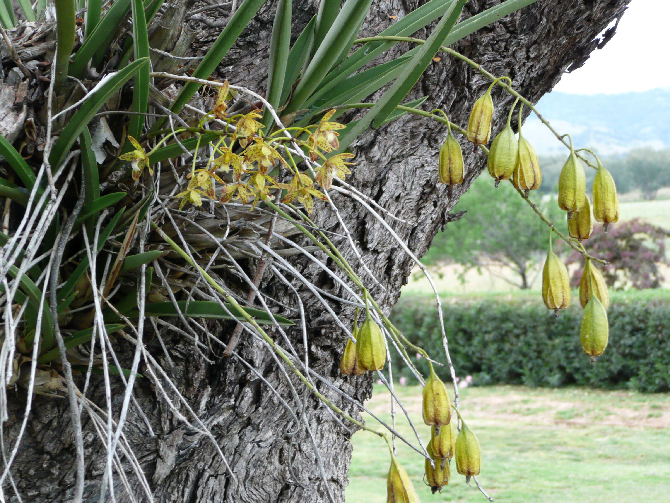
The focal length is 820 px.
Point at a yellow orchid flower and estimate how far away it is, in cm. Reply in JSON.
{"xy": [325, 135], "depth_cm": 46.6}
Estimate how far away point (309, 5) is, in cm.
63.0
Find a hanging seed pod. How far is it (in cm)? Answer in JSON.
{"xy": [504, 152], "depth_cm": 46.6}
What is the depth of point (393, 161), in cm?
67.3
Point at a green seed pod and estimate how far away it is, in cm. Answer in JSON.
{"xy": [526, 164], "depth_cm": 47.1}
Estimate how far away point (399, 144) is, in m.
0.67
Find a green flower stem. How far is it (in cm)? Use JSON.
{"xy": [486, 152], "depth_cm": 47.0}
